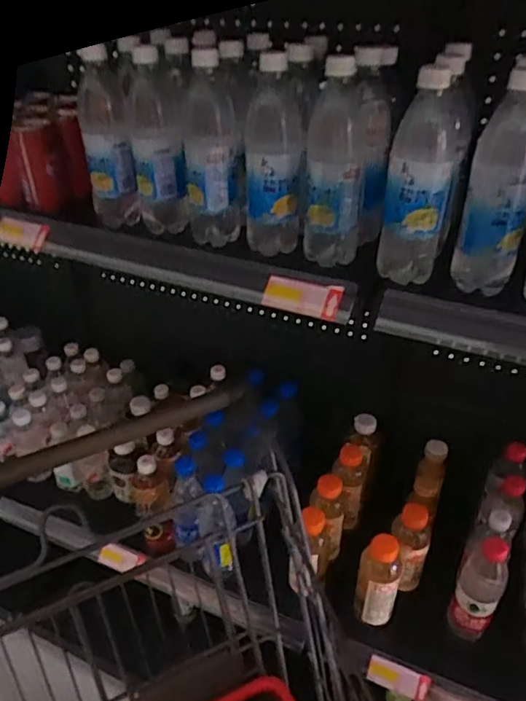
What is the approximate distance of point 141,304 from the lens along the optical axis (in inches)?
42.66

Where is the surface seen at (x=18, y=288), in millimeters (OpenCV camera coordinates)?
(-540, -138, 1232)

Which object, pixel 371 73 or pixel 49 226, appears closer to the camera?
pixel 371 73

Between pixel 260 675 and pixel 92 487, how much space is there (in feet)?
1.896

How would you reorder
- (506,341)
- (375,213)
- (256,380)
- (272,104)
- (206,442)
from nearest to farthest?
(506,341) → (272,104) → (375,213) → (206,442) → (256,380)

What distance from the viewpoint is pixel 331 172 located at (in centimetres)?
62.1

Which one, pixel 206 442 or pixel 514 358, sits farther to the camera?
pixel 206 442

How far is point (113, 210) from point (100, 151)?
0.270 ft

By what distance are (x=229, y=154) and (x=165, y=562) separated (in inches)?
27.78

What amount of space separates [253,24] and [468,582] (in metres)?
0.872

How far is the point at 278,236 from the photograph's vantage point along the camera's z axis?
28.87 inches

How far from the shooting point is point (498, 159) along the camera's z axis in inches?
22.50

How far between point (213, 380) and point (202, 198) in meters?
0.508

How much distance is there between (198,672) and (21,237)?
0.642 m

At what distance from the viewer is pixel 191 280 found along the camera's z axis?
0.707 metres

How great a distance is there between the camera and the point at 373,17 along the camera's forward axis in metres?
0.745

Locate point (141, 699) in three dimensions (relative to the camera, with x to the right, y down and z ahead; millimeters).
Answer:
(-135, 389, 620)

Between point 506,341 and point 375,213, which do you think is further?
point 375,213

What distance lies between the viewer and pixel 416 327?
61.2cm

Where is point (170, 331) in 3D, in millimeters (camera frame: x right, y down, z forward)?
(-184, -38, 1105)

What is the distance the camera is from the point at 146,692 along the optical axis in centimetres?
62.4

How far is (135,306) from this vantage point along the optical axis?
43.17 inches

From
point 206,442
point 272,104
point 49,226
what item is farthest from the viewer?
point 206,442
